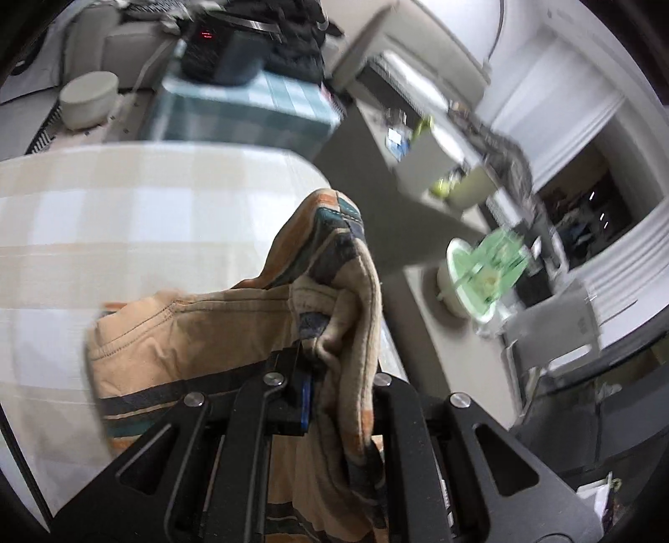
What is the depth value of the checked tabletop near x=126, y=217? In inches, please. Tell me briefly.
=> Somewhere near 9.6 in.
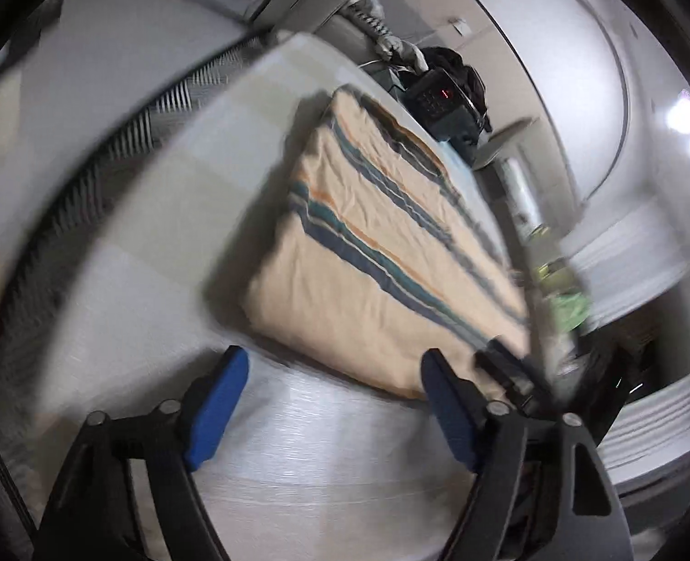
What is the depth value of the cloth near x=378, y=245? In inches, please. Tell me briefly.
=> Somewhere near 9.1 in.
